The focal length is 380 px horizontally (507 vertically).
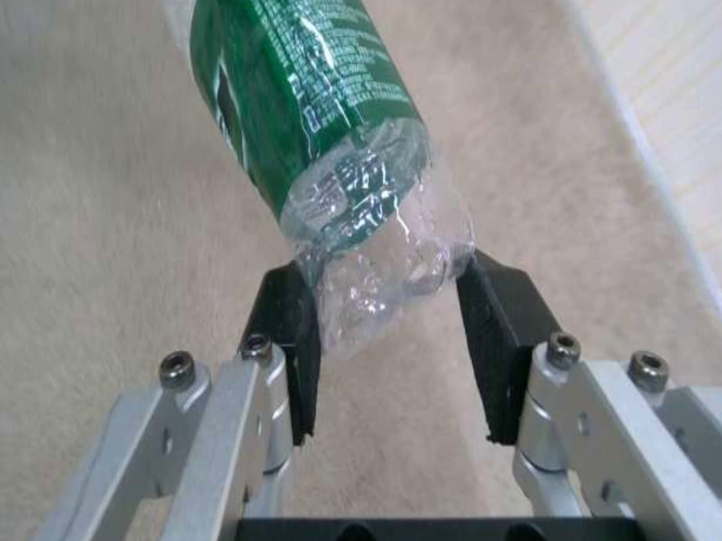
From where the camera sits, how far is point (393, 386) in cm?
33.1

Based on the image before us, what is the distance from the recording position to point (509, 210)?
1.456 ft

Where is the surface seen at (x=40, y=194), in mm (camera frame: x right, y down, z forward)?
(-229, -41, 265)

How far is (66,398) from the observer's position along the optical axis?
0.242 metres

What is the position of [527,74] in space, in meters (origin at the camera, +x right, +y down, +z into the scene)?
(0.233, -0.206, 0.528)

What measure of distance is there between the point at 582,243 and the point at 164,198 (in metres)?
0.472

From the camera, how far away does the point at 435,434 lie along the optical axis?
335 mm

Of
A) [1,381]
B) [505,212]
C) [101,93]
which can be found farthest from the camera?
[505,212]

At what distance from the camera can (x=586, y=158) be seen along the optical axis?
0.528m

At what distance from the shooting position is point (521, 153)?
1.571 ft

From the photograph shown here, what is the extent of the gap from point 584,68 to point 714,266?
0.943ft

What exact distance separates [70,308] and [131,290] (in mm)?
38

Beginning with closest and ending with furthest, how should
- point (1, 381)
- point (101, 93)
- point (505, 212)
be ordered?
point (1, 381) → point (101, 93) → point (505, 212)

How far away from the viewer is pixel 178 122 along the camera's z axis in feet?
1.043

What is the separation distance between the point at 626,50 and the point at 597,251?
27.4cm

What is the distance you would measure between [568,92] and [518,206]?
0.692 feet

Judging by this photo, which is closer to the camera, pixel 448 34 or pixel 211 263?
pixel 211 263

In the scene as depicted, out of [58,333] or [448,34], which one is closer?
[58,333]

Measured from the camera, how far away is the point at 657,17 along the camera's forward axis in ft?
1.749

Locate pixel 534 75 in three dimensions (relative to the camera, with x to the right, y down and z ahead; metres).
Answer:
(0.246, -0.207, 0.532)

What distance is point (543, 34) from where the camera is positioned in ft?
1.865

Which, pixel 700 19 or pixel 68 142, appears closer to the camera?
pixel 68 142

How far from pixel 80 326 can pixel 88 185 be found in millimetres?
81
